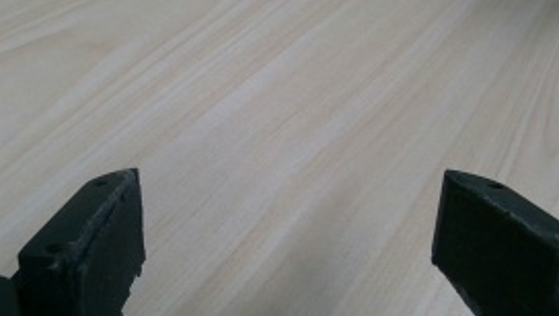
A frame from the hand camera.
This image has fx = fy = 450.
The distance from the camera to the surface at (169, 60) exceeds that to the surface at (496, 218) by 4 inches.
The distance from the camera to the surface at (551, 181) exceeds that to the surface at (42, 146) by 2 inches.
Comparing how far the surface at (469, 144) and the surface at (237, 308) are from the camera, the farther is the surface at (469, 144).
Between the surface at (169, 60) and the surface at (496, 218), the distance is 6 inches.
